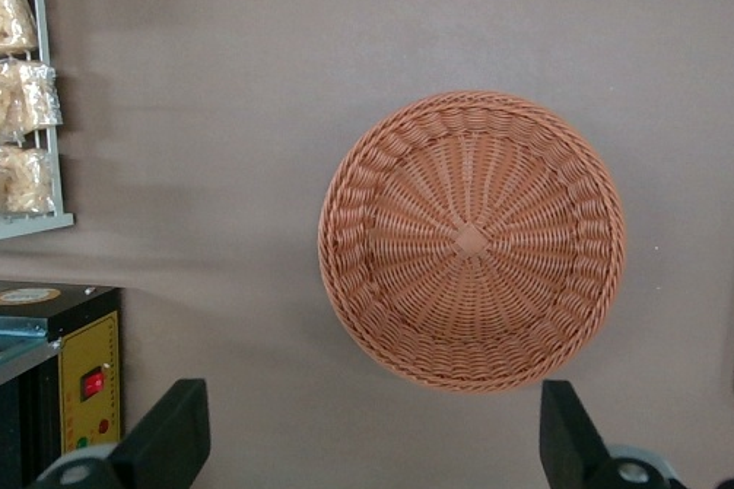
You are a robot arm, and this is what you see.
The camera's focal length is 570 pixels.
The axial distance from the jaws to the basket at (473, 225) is 42 centimeters.
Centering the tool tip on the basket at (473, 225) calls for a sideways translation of 7 centimeters to the right.
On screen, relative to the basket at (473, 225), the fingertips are lower.
